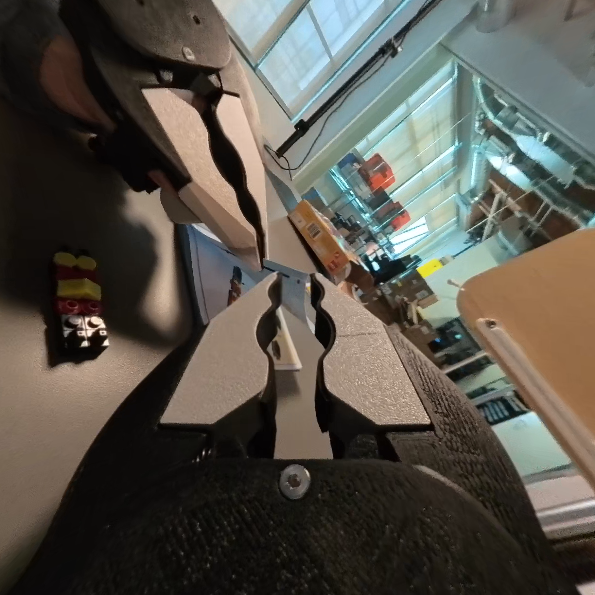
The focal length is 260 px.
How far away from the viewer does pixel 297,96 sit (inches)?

121.5 inches

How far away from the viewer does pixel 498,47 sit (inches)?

98.0 inches

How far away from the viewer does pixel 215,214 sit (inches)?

5.6 inches

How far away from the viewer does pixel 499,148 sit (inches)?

141.1 inches

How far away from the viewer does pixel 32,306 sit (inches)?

4.3 inches

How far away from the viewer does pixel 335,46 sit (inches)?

111.0 inches

